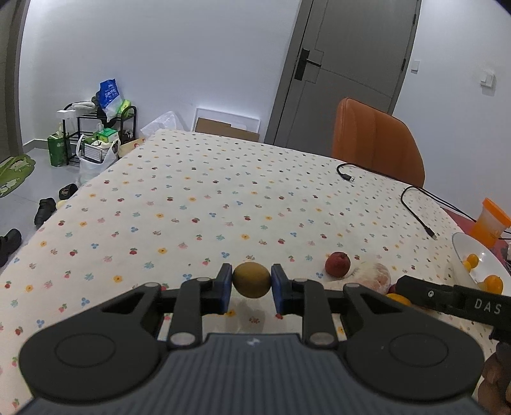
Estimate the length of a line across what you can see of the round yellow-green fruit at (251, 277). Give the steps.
Actual size ≈ 2.2 cm
Edge pixels: (251, 261), (251, 298)
Size in pixels = 298 − 261 = 37 px
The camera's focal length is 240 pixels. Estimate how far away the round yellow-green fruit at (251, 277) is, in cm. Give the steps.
Depth = focal length × actual size ÷ size in pixels = 240 × 2.2 ÷ 37 = 14.3 cm
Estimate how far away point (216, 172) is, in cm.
33.0
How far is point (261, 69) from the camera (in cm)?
137.0
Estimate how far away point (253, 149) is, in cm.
44.3
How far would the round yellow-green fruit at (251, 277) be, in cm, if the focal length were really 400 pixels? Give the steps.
Depth = focal length × actual size ÷ size in pixels = 400 × 2.2 ÷ 37 = 23.8 cm
